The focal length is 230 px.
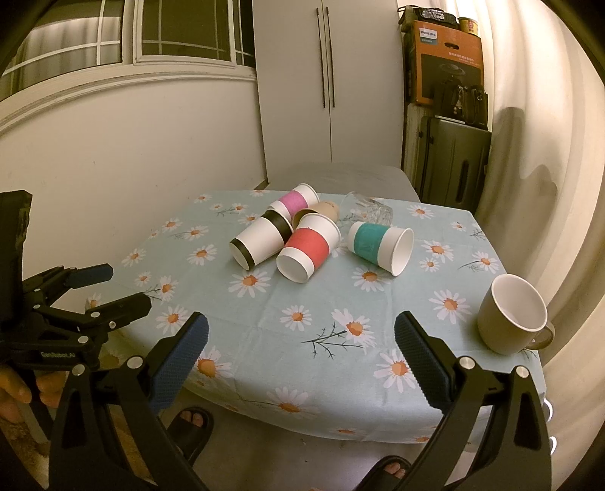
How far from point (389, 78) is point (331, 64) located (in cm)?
39.4

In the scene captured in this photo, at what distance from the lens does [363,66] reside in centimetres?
110.1

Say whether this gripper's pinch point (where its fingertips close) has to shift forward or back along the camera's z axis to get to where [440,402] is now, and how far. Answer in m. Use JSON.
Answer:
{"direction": "back", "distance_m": 0.070}

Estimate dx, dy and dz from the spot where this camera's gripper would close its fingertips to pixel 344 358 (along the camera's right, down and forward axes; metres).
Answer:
(0.049, 0.084, 0.108)

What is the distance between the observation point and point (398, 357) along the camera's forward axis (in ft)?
0.750

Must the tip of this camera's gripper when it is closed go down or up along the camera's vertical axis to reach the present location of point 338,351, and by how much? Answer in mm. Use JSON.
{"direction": "down", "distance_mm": 79}

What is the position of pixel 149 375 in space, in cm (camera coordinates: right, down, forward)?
(-5.3, 4.4, 6.0)

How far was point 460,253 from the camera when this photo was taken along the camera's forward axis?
365mm

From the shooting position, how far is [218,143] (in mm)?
1160

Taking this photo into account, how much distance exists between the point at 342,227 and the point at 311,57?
4.650ft

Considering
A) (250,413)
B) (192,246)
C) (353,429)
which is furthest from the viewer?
(192,246)

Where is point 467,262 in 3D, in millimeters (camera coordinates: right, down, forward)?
(305, 21, 343)

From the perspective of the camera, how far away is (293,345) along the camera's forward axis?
25.8 centimetres

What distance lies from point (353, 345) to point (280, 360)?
85 mm

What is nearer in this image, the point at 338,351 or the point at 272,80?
the point at 338,351

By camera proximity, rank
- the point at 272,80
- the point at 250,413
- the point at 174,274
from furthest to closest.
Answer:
the point at 272,80 → the point at 174,274 → the point at 250,413

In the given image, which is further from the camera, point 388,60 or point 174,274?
point 388,60

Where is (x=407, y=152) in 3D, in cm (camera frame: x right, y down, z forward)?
(71.4, -66.1, 133.1)

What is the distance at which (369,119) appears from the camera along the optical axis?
1.315 meters

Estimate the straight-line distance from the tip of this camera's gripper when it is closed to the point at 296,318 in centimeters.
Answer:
16.9

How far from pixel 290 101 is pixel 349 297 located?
1.539 metres

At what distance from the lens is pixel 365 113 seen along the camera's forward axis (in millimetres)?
1298

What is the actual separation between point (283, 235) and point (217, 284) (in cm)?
13.2

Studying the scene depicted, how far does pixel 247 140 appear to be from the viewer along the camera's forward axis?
1449mm

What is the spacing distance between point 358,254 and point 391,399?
227 mm

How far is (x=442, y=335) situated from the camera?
0.787ft

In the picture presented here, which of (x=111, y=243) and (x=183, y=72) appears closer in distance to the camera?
(x=111, y=243)
